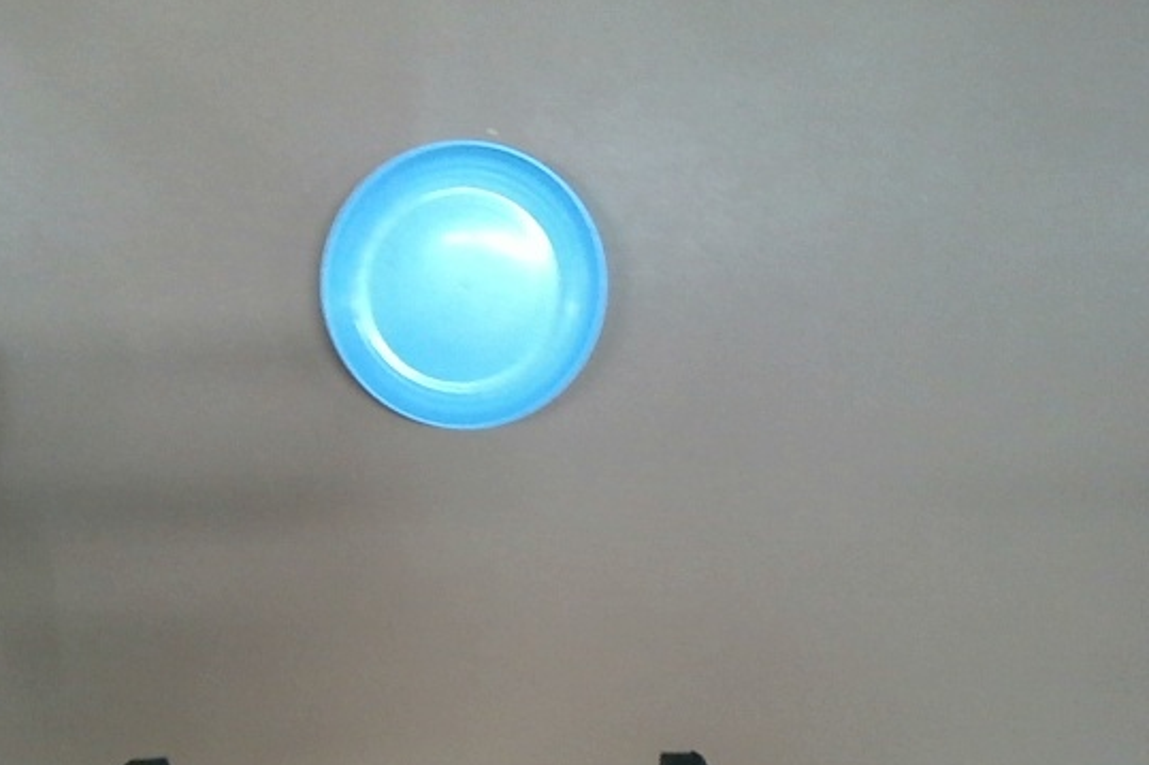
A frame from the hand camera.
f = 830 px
Please work out how wide the plate is.
20 cm.
How far is the plate from where the picture was taken?
59 cm.
